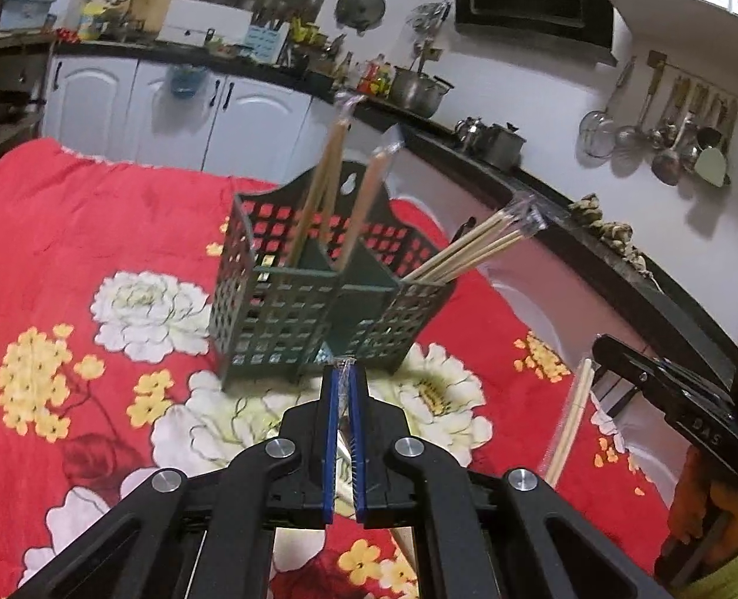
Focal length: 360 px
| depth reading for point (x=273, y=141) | 1.547m |
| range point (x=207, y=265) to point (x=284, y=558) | 0.279m |
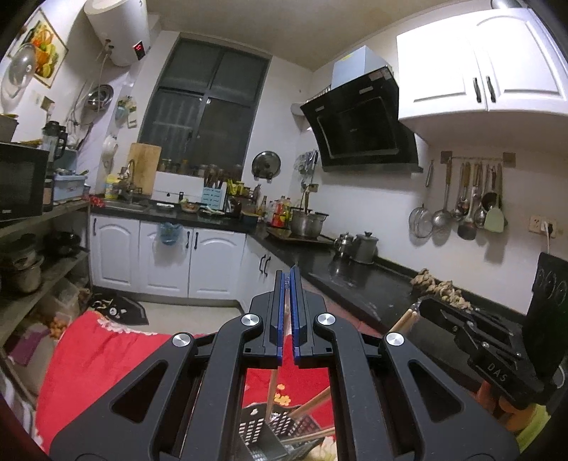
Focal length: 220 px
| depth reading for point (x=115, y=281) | 1.286m |
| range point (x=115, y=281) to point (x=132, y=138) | 1.302m |
